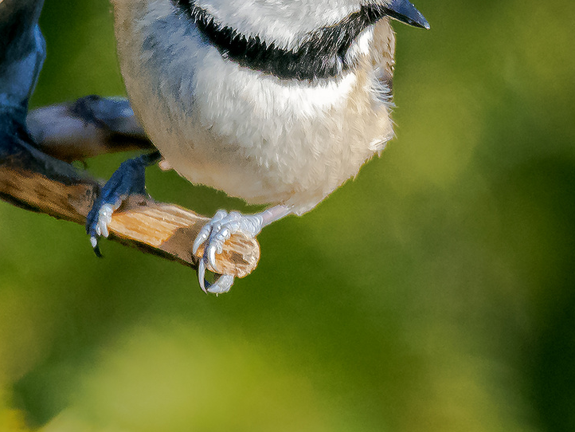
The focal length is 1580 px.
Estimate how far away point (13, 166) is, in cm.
25.7
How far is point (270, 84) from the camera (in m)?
0.308
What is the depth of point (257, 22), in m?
0.312
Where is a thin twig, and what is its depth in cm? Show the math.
Position in the image: (81, 191)
Edges: (29, 134), (254, 269)
Apparent span = sqrt((254 - 29)^2 + (269 - 134)^2) = 262 px
Physical span ≈ 4.3 cm
Distance = focal length * physical span / apparent span = 1580 * 4.3 / 262 = 25.9 cm
